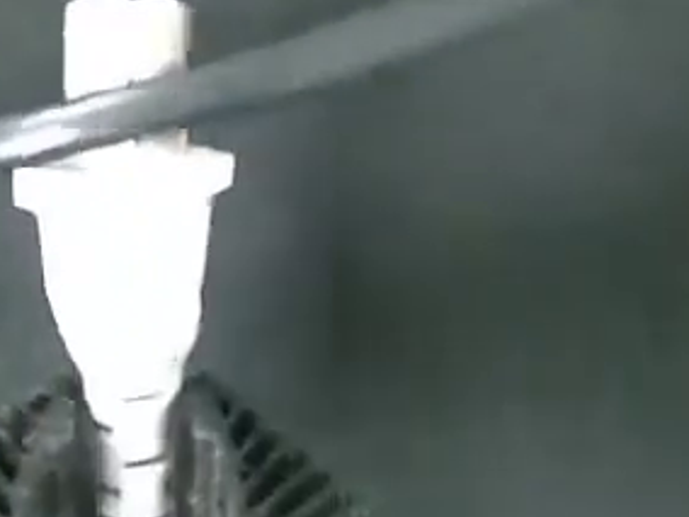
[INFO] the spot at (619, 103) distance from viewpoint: 158 mm
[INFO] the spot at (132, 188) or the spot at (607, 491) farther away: the spot at (607, 491)
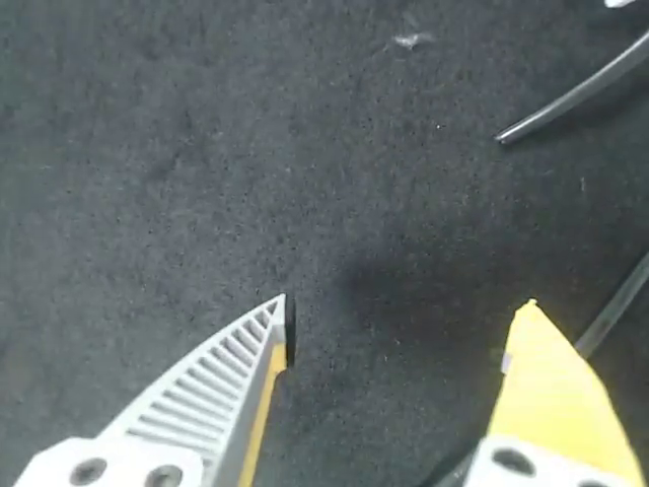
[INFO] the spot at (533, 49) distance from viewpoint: 135 mm
